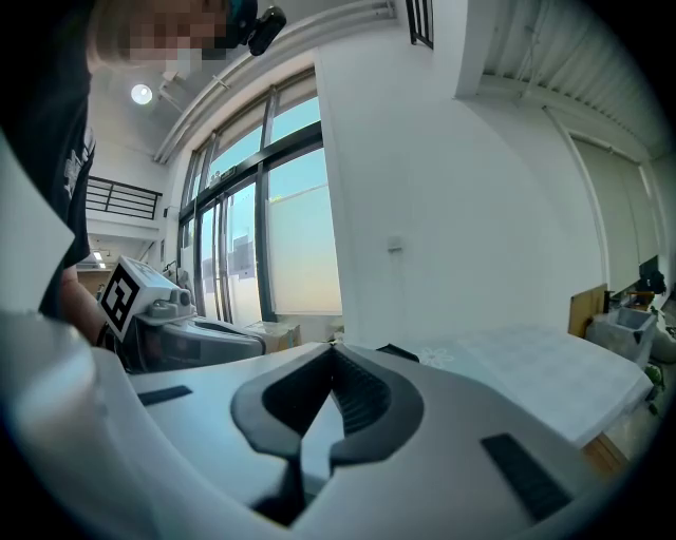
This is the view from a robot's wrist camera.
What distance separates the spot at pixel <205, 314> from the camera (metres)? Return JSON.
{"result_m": 2.00}
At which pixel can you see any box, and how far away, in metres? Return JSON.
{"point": [400, 351], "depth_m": 0.44}
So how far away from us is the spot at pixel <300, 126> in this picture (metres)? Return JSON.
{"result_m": 1.51}
